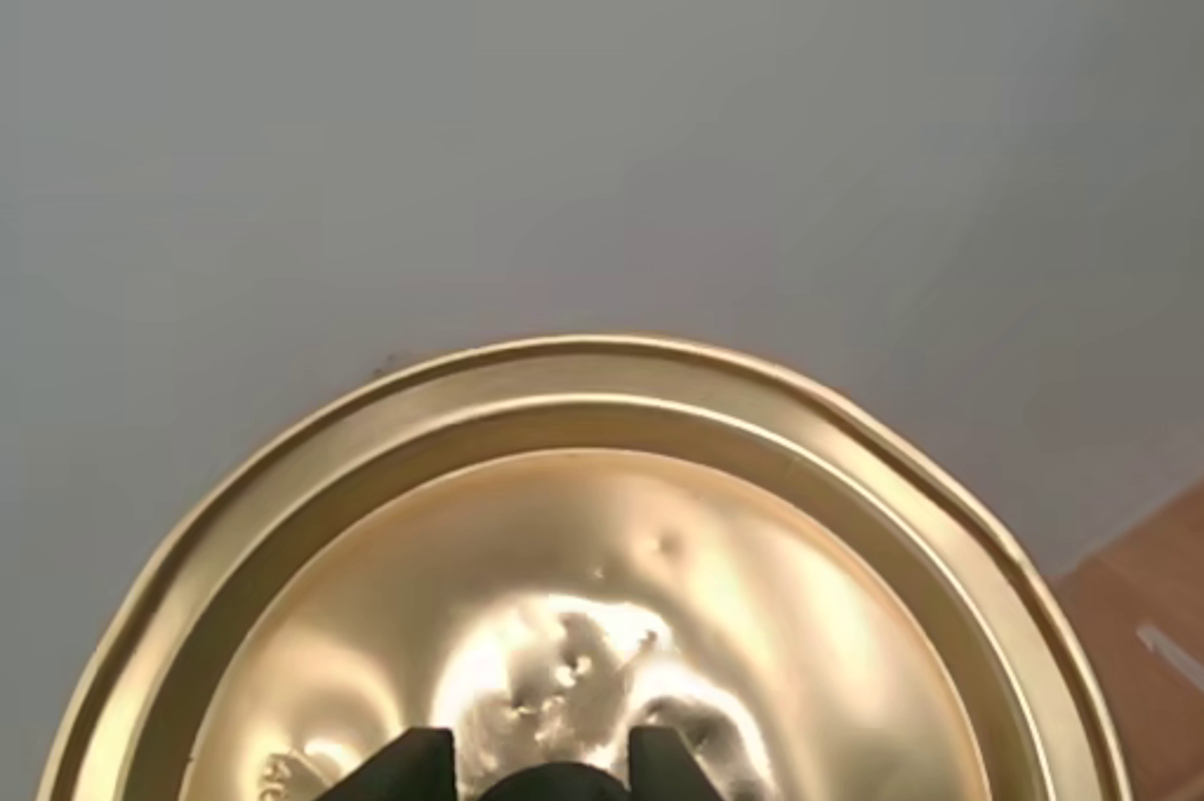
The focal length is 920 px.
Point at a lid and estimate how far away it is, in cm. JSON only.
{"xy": [538, 547], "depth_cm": 15.3}
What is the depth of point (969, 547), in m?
0.140
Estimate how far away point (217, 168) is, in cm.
23.8
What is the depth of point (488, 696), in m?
0.147
